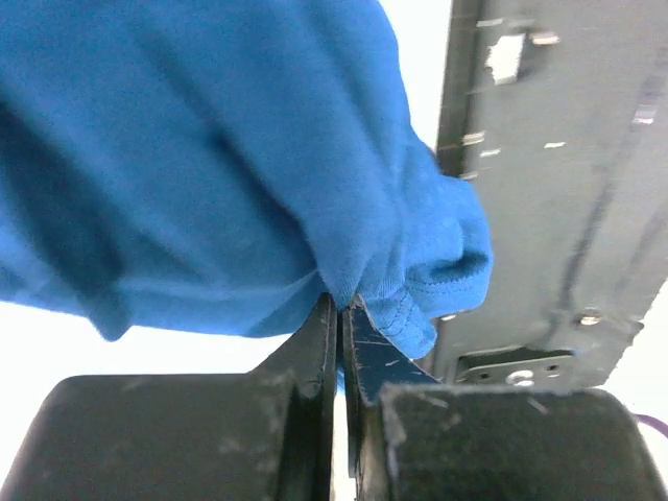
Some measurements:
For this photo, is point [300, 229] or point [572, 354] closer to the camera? Point [300, 229].
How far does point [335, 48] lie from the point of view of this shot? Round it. 0.12 meters.
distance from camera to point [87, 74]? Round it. 0.12 meters.
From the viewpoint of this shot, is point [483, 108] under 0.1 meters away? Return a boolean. False
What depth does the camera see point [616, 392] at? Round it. 0.28 meters.
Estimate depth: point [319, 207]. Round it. 0.13 meters.
